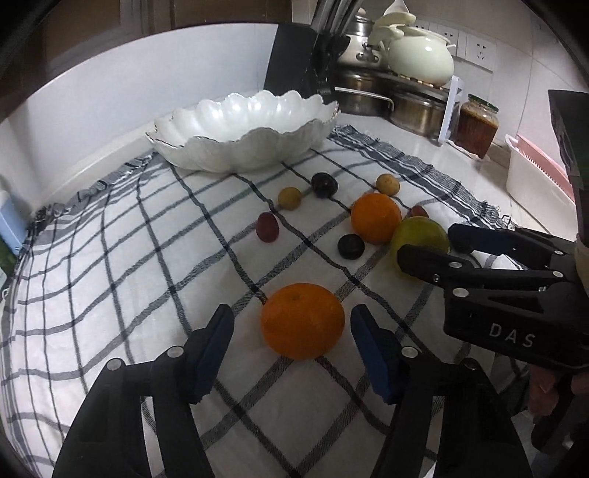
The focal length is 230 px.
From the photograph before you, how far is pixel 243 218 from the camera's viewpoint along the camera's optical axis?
8.41 inches

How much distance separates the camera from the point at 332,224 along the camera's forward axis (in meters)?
0.207

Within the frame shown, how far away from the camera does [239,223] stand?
20.9 centimetres

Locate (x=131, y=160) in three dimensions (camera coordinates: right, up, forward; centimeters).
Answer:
(-30.3, 17.0, 32.4)

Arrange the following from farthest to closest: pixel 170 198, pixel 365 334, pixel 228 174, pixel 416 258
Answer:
pixel 228 174, pixel 170 198, pixel 416 258, pixel 365 334

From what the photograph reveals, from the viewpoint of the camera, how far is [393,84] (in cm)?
37.9

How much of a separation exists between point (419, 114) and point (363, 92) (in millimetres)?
135

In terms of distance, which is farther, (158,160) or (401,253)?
(158,160)

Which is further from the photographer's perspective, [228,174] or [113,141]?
[113,141]

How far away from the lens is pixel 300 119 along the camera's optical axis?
350mm

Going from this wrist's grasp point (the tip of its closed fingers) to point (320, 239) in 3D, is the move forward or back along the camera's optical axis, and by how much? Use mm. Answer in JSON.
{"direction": "forward", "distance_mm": 63}

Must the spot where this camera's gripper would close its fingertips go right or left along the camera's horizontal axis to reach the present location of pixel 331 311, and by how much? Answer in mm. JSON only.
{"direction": "right", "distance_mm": 21}

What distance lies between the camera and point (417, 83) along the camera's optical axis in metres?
0.317

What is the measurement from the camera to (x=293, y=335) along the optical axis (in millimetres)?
108

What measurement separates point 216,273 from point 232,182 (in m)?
0.133

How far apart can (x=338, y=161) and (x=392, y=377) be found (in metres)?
0.284

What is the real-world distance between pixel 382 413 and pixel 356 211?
0.152 m

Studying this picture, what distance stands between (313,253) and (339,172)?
0.462ft

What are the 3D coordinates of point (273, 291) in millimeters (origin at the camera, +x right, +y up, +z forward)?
(-13, -30, 160)

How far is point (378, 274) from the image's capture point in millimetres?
169

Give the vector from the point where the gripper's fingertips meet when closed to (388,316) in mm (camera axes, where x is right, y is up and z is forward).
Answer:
(68, -12, 14)

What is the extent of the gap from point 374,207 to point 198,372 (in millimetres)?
168

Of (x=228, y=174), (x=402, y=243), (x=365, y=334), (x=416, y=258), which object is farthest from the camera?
(x=228, y=174)

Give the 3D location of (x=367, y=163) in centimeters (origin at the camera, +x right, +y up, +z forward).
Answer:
(10.6, 12.2, 29.1)

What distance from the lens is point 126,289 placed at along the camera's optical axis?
0.519 feet

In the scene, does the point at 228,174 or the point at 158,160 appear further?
the point at 158,160

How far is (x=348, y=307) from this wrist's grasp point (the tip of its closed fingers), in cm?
4.5
